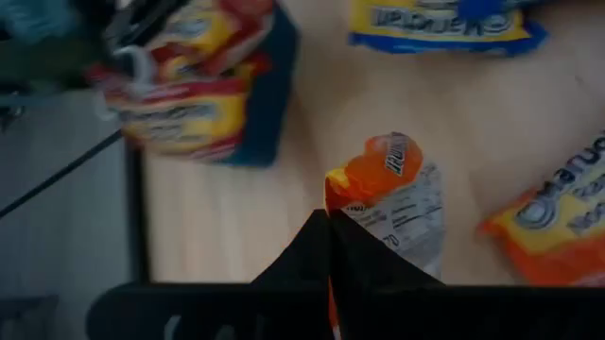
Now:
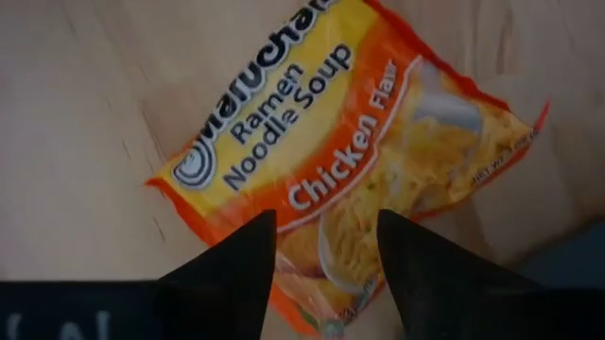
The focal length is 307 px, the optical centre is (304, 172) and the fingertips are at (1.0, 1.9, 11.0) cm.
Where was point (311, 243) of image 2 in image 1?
out of view
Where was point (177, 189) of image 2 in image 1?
[513, 231]
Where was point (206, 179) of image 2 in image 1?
[547, 225]
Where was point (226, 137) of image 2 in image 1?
[568, 196]
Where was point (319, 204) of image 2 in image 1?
out of view
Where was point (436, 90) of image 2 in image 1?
out of view
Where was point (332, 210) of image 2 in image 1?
out of view
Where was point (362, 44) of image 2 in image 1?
out of view
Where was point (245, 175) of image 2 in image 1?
[588, 224]
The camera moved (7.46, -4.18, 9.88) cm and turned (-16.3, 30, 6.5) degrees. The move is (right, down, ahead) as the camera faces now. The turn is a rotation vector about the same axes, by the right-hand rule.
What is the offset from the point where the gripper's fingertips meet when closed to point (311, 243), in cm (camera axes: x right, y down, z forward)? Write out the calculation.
In image 1: out of view, so can't triangulate
Depth by eye ≈ 12.3 cm
Right of the camera = (x - centre x) × depth / focal length = (311 - 304) × 12.3 / 307 = 0.3 cm
Down from the camera = (y - centre y) × depth / focal length = (243 - 172) × 12.3 / 307 = 2.8 cm
Offset = (right, down, depth) - fingertips = (0.3, 2.8, 12.3) - (1.0, 1.9, 11.0) = (-0.7, 0.9, 1.3) cm
Between the fingers? maybe
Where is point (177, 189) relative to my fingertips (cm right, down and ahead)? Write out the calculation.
In image 1: (513, 231)
Lens distortion: small
Corrected for the turn = (513, 231) rotated by (16.3, -30, -6.5) degrees = (326, 127)
Parallax in x = 326 - 177 = 149 px
Pixels from centre = 326 - 304 = 22 px
Depth = (focal length × move right - pixels from centre × move ahead) / parallax = (307 × 7.46 - 22 × 9.88) / 149 = (2290.22 - 217.36) / 149 = 2072.86 / 149 = 13.9 cm
Right of the camera = (x - centre x) × depth / focal length = (177 - 304) × 13.9 / 307 = -5.8 cm
Down from the camera = (y - centre y) × depth / focal length = (189 - 172) × 13.9 / 307 = 0.8 cm
Offset = (right, down, depth) - fingertips = (-5.8, 0.8, 13.9) - (1.0, 1.9, 11.0) = (-6.8, -1.1, 2.9) cm
Between the fingers? no
